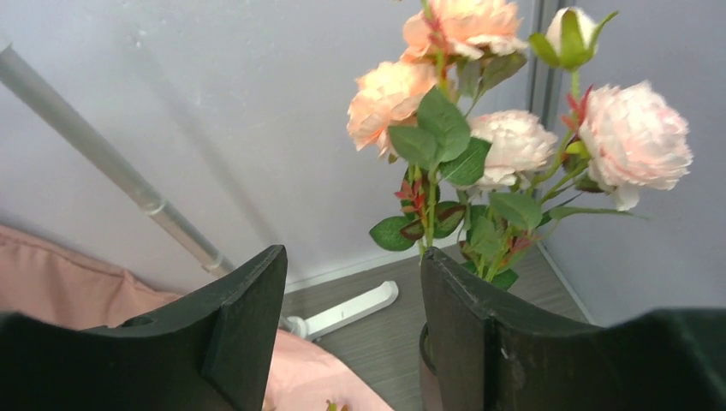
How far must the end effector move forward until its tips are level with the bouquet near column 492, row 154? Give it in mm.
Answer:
97 mm.
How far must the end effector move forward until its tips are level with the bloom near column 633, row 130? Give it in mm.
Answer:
75 mm.
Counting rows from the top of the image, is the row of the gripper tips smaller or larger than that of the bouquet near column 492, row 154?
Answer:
Larger.
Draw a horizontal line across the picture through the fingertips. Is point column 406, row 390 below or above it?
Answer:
Below.
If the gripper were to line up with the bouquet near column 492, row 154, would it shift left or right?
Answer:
Right.
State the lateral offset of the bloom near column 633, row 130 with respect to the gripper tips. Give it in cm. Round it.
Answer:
Right 15 cm.
